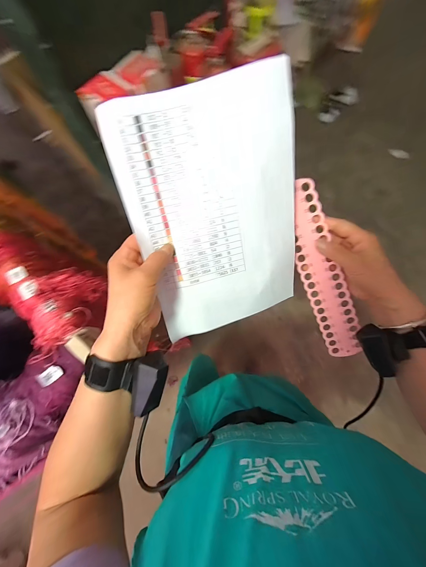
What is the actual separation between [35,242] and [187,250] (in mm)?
459

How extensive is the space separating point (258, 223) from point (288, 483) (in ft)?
0.89

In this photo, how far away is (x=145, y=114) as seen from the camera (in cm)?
24.9

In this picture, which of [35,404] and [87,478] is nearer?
[87,478]

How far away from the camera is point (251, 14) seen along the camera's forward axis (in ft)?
3.48

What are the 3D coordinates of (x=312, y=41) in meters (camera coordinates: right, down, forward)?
(0.770, -1.873, 1.760)

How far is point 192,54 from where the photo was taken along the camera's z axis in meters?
1.00

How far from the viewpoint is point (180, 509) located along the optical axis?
0.638 ft

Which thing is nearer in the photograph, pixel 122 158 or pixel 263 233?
pixel 122 158

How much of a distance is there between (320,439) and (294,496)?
0.09m

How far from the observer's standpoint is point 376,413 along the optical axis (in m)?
1.17

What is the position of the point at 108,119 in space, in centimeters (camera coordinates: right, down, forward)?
(-11.1, -17.4, 24.2)

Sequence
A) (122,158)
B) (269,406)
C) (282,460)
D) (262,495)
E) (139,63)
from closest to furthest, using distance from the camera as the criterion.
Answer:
(262,495) < (282,460) < (122,158) < (269,406) < (139,63)

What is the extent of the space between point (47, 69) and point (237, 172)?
102.2 centimetres

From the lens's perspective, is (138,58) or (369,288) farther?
(138,58)

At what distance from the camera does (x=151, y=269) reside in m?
0.26

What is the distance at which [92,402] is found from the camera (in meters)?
0.26

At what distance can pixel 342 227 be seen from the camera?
326 mm

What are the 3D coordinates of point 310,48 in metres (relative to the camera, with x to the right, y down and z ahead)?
(0.762, -1.845, 1.787)

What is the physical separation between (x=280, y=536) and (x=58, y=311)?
0.41 meters

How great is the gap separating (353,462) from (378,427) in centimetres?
131.3

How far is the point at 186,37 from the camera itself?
37.83 inches

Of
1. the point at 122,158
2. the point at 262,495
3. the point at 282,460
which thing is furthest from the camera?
the point at 122,158
